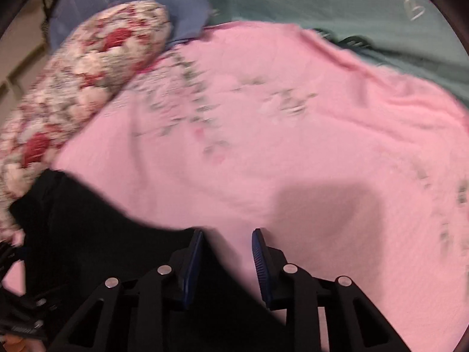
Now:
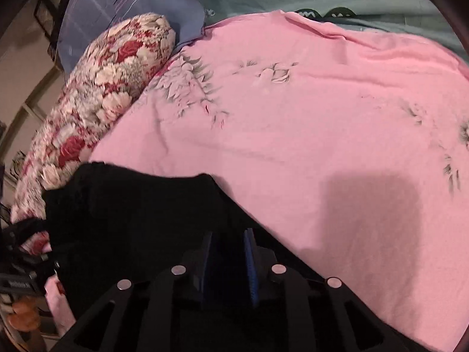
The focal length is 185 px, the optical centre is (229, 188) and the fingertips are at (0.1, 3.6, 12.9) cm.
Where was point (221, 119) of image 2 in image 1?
[217, 150]
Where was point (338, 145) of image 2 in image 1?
[349, 205]
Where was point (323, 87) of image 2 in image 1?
[340, 131]
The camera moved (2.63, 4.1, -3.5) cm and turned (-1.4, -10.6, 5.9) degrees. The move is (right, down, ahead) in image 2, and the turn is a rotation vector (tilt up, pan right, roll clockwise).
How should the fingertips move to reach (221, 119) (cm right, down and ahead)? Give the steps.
Same point in image 1: (217, 150)
Lens distortion: small
Without the rotation = (217, 150) rotated by (1.4, 10.6, -5.9) degrees = (247, 145)
Disparity in x = 247 − 221 = 26 px
Pixels from centre = 247 − 229 = 18 px
Depth = (focal length × move right − pixels from centre × move ahead) ÷ disparity = (185 × 2.63 − 18 × (-3.5)) ÷ 26 = (486.55 − (-63)) ÷ 26 = 549.55 ÷ 26 = 21.1 cm
Right of the camera ≈ -1.0 cm
Down from the camera ≈ -8.3 cm
From the fingertips = (right, down, depth) − fingertips = (-1.0, -8.3, 21.1) − (0.1, 3.6, 12.9) = (-1.1, -11.9, 8.2) cm
Would closing now pinch that exact spot? no
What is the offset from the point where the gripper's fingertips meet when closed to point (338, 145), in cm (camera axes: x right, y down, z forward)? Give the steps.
Same point in image 1: (349, 205)
Lens distortion: too large to triangulate
Depth ≈ 13.8 cm
Right of the camera ≈ 9.5 cm
Down from the camera ≈ -3.7 cm
From the fingertips = (right, down, depth) − fingertips = (9.5, -3.7, 13.8) − (0.1, 3.6, 12.9) = (9.4, -7.3, 0.9) cm
Would closing now pinch that exact spot? no
